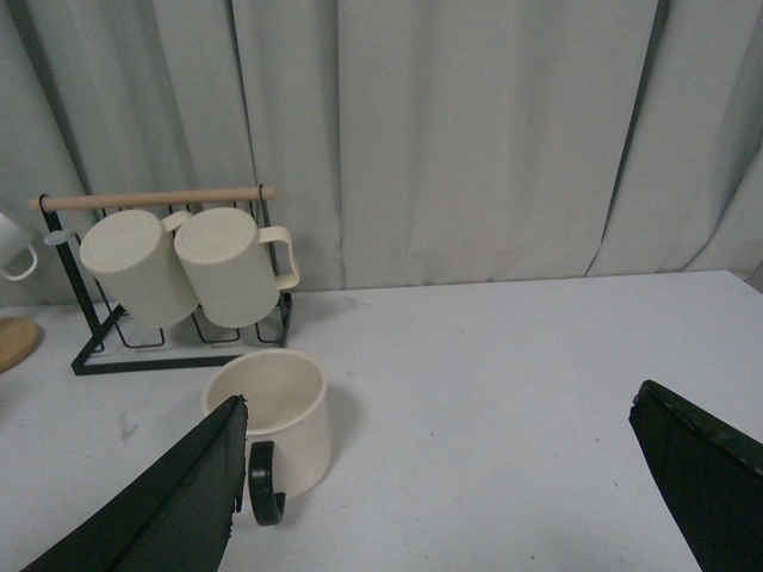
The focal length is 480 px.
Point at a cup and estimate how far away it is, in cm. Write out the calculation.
Pixel: (281, 384)
Endpoints: (245, 354), (311, 487)
Size in the image = sqrt((311 - 245)^2 + (487 - 354)^2) = 148 px
Real size: about 12.1 cm
Distance = focal length * real size / size in the image = 480 * 12.1 / 148 = 39.2 cm
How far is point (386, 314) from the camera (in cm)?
59.8
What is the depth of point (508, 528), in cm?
35.1
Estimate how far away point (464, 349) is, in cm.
53.5
